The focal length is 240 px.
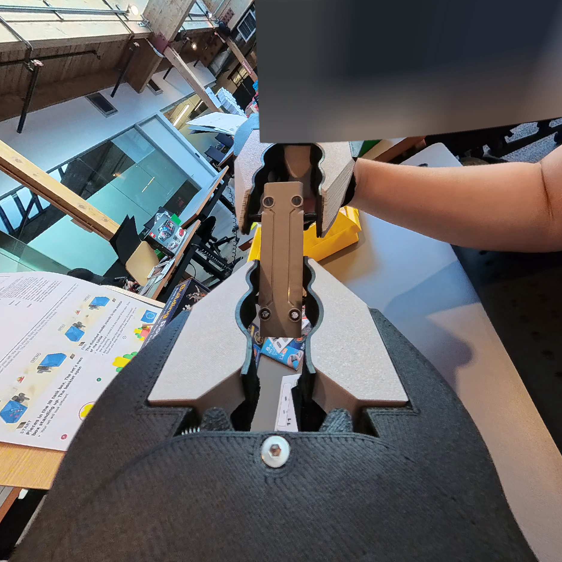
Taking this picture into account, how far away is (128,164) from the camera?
5012 millimetres

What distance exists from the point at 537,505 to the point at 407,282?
0.925 ft

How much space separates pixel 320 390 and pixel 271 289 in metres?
0.068

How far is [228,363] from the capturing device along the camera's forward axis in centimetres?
7.3

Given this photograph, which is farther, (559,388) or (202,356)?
(559,388)

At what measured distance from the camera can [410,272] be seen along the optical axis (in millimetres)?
422

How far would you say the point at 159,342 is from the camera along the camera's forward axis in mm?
81

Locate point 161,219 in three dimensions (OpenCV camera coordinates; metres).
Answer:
(-1.083, -0.558, 2.202)

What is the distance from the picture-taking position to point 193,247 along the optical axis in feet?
7.496

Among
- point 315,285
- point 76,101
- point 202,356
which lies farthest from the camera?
point 76,101

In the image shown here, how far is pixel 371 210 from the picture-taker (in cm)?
30.3

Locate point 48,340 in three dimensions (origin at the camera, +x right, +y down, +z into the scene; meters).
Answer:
(-0.397, 0.100, 0.415)

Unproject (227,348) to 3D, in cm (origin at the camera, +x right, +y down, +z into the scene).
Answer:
(-1.7, 2.2, 7.8)

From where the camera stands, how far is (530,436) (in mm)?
225

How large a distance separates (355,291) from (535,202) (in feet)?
0.914

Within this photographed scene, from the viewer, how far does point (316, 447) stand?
1.98 inches

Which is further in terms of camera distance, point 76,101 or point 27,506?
point 76,101

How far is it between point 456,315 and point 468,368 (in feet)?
0.242

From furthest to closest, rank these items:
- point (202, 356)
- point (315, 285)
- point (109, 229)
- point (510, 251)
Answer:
point (109, 229) → point (510, 251) → point (315, 285) → point (202, 356)

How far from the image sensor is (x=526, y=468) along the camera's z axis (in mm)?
216

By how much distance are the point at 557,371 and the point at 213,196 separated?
3.171 meters

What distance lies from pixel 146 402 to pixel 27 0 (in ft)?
18.686
